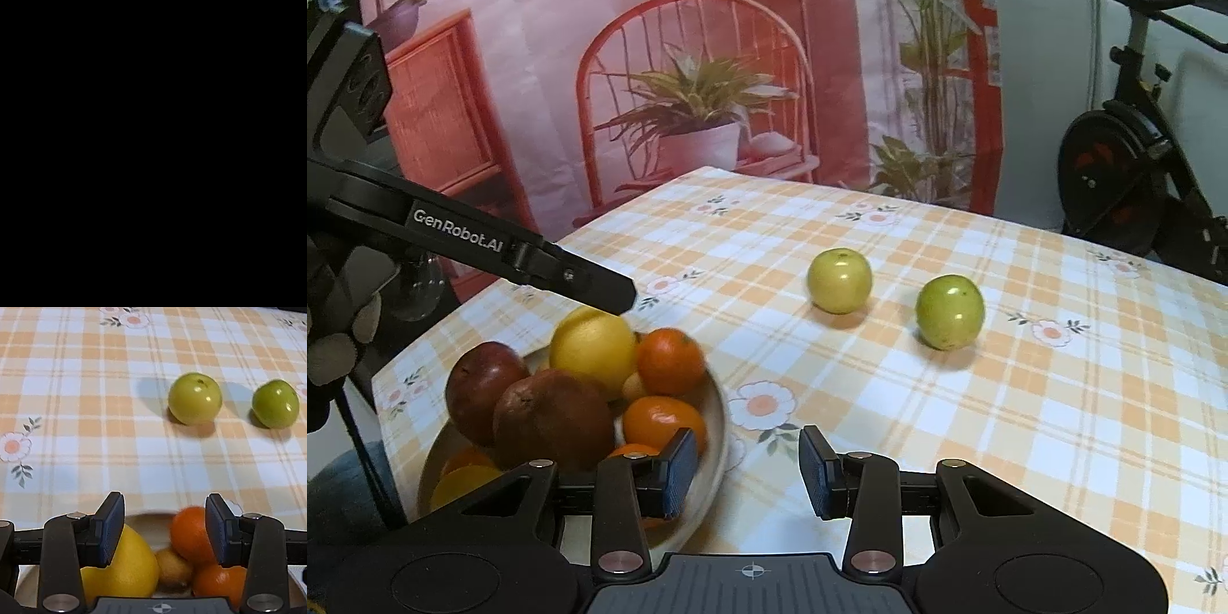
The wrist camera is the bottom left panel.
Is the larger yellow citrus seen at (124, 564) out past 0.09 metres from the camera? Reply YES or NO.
YES
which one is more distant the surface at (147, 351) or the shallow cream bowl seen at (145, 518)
The surface at (147, 351).
